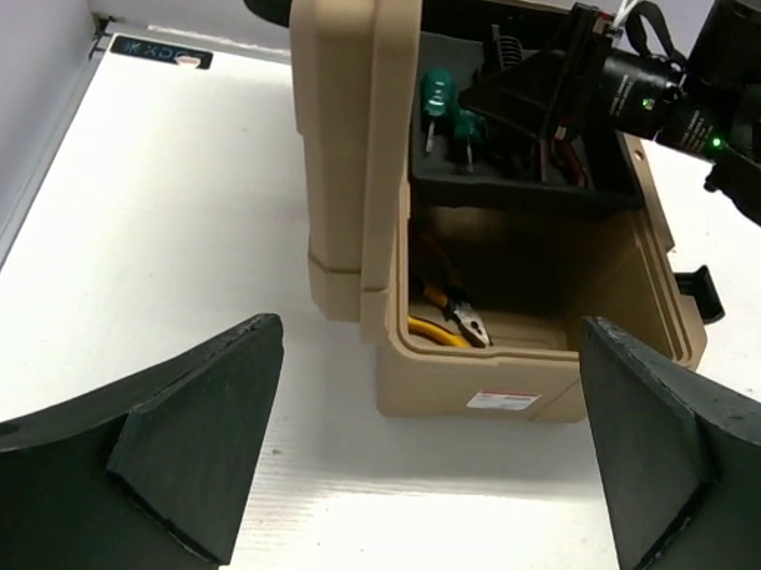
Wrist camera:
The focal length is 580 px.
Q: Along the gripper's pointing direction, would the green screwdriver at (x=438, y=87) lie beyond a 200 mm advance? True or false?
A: True
